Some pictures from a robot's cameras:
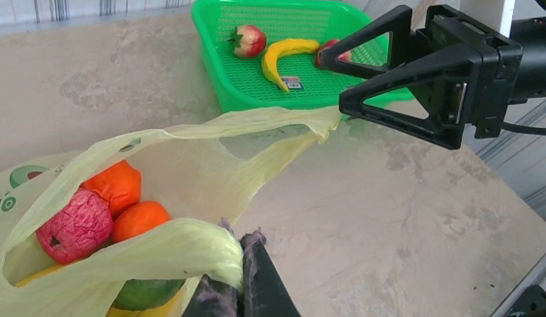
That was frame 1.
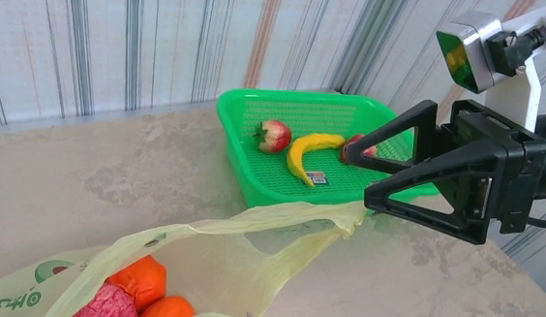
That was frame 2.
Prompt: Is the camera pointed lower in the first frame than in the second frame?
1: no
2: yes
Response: 2

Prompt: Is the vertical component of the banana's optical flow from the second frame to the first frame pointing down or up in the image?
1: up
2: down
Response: 1

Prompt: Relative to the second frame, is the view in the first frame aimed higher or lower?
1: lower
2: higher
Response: 1

